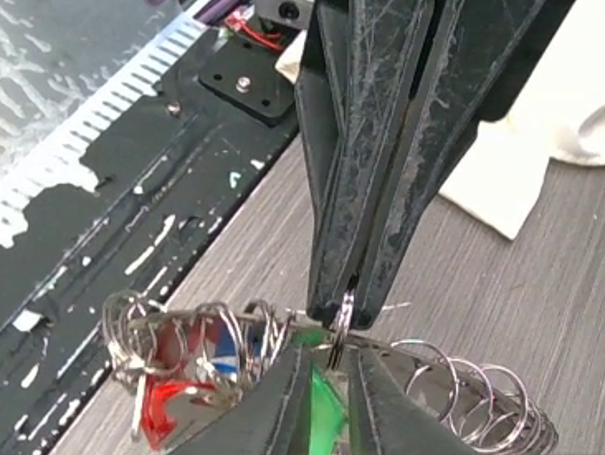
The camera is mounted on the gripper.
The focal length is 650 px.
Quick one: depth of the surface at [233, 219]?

About 42.9 cm

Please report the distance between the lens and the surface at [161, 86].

About 47.7 cm

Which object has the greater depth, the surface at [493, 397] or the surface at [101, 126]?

The surface at [101, 126]

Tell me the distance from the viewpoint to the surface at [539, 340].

About 41.1 cm

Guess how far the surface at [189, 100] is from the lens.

About 47.4 cm

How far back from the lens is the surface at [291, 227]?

About 43.1 cm

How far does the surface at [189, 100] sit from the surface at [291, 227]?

About 12.3 cm

